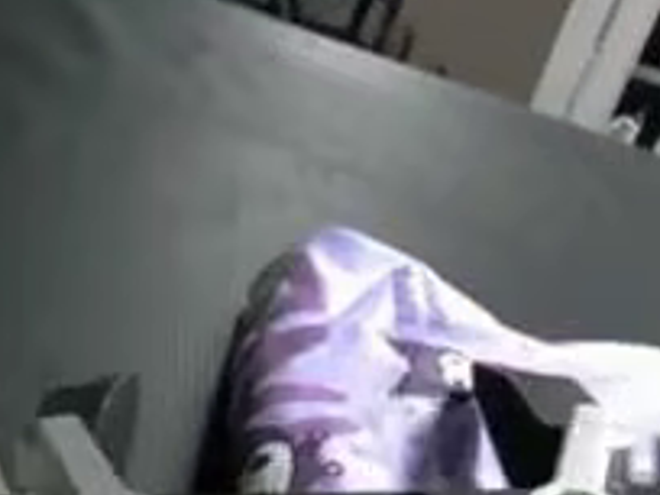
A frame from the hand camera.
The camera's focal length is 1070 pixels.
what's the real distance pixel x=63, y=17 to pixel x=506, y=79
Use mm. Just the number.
1074
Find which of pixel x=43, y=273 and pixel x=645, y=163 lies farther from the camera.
pixel x=645, y=163
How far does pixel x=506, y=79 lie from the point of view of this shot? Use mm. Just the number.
1472
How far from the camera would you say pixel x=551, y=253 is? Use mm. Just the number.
443
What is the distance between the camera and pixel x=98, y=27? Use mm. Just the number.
473
